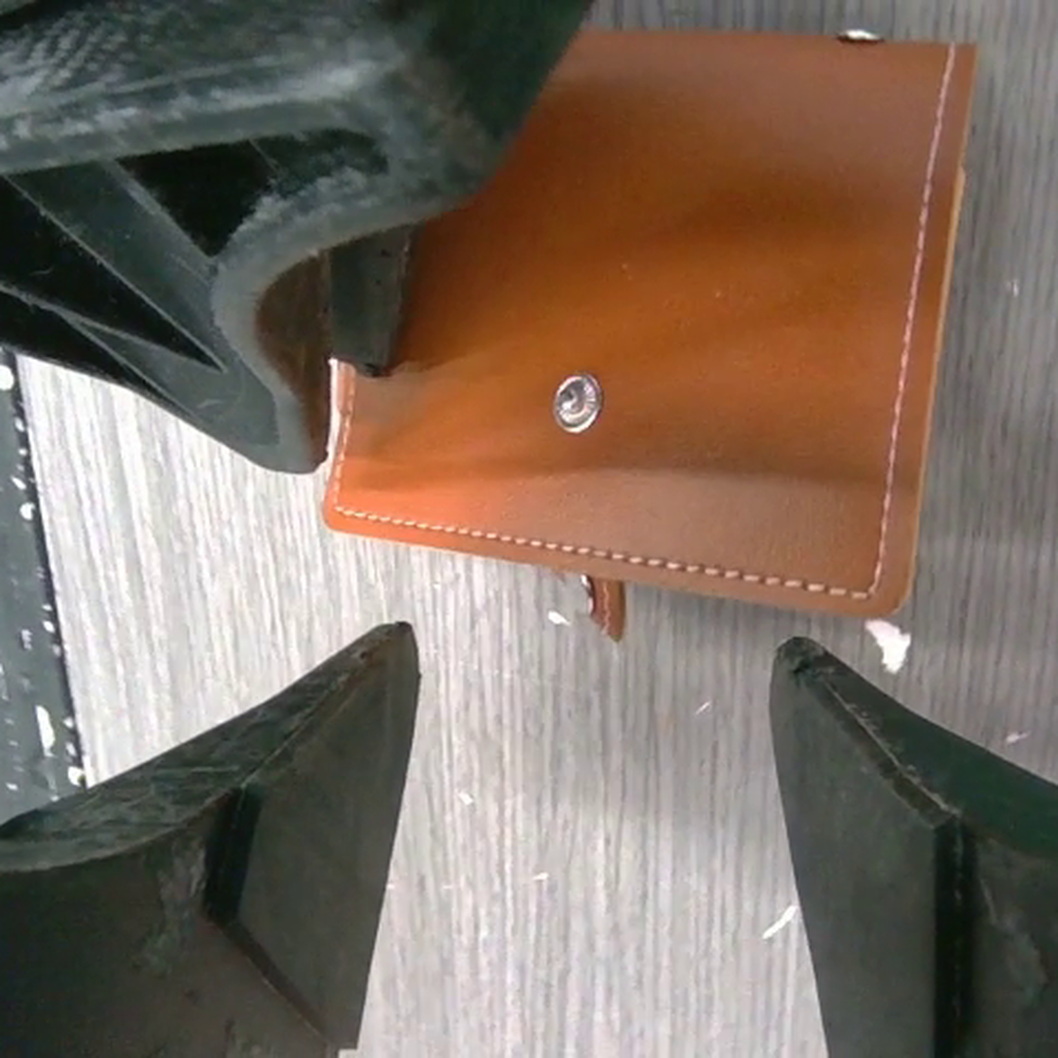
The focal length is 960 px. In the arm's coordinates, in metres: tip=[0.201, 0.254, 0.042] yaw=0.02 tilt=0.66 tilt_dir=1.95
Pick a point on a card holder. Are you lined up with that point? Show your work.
Card holder: pixel (677, 287)
Where the gripper would land if lowered straight down: (618, 617)
Gap right in the image ≈ 0.012 m
Gap up in the image ≈ 0.056 m
Image right, in the arm's axes = (cos(yaw), sin(yaw)) = (cos(0.02), sin(0.02)) = (1.000, 0.020)
Image up, in the arm's axes = (-sin(yaw), cos(yaw)) = (-0.020, 1.000)
Move = gap right × image right + gap up × image up = 0.012 × (1.000, 0.020) + 0.056 × (-0.020, 1.000) = (0.011, 0.056) m
Goal = tip + move = (0.201, 0.254) + (0.011, 0.056) = (0.212, 0.310) m
Distance to move = √(0.011² + 0.056²) = 0.057 m
Lined up (within 0.02 m)? 0.057 ≥ 0.02, so no
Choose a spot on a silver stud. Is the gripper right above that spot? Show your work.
Silver stud: pixel (576, 402)
Where the gripper would land if lowered straight down: (618, 617)
Gap right in the image ≈ -0.003 m
Gap up in the image ≈ 0.039 m
Image right, in the arm's axes = (cos(yaw), sin(yaw)) = (cos(0.02), sin(0.02)) = (1.000, 0.020)
Image up, in the arm's axes = (-sin(yaw), cos(yaw)) = (-0.020, 1.000)
Move = gap right × image right + gap up × image up = -0.003 × (1.000, 0.020) + 0.039 × (-0.020, 1.000) = (-0.004, 0.039) m
Goal = tip + move = (0.201, 0.254) + (-0.004, 0.039) = (0.197, 0.293) m
Distance to move = √((-0.004)² + 0.039²) = 0.039 m
Lined up (within 0.02 m)? 0.039 ≥ 0.02, so no
